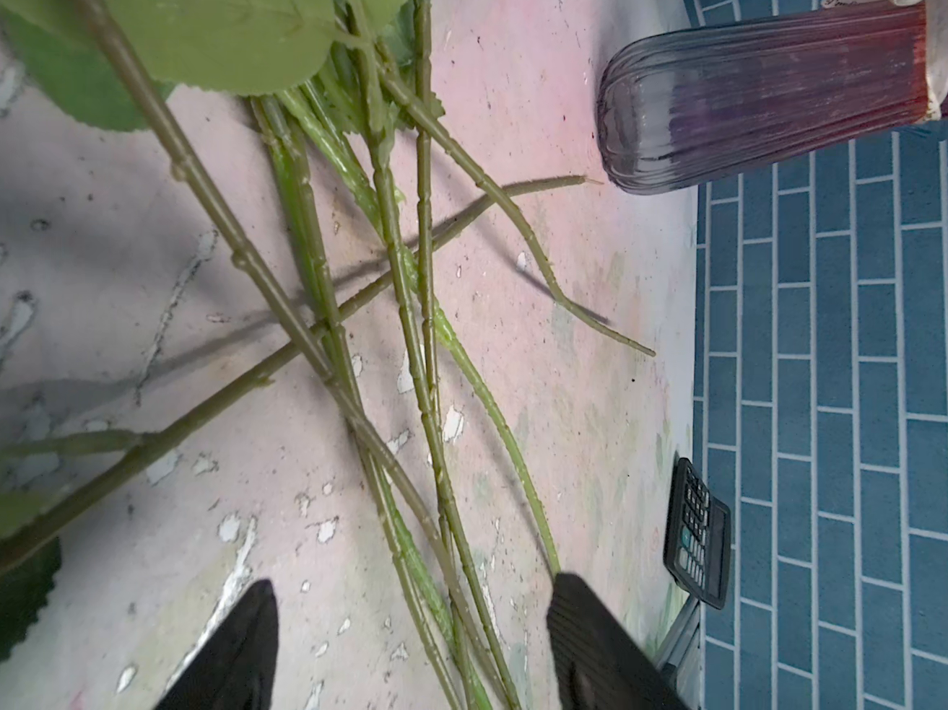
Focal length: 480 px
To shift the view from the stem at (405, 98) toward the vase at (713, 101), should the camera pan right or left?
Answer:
right
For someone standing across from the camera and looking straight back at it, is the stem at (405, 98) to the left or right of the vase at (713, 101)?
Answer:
right
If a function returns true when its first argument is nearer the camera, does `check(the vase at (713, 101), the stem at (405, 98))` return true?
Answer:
no
